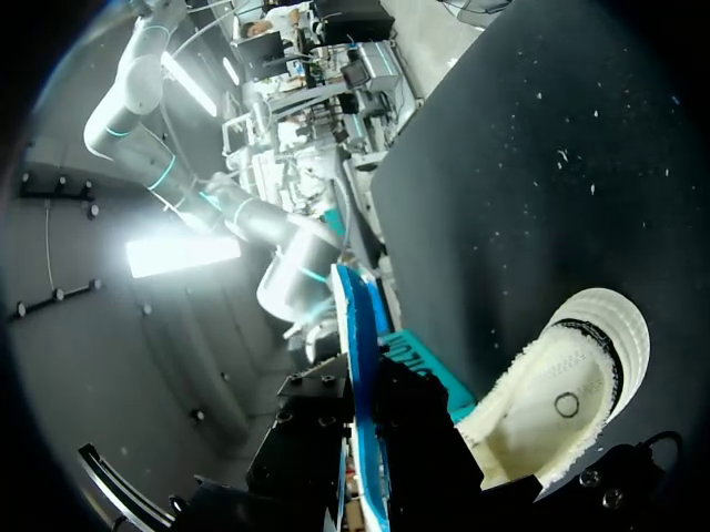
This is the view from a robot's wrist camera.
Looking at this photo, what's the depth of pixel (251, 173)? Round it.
The depth is 115 centimeters.
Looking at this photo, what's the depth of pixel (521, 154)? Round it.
The depth is 11 centimeters.
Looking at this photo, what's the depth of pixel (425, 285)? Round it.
The depth is 41 centimeters.
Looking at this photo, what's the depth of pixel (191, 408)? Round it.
The depth is 202 centimeters.
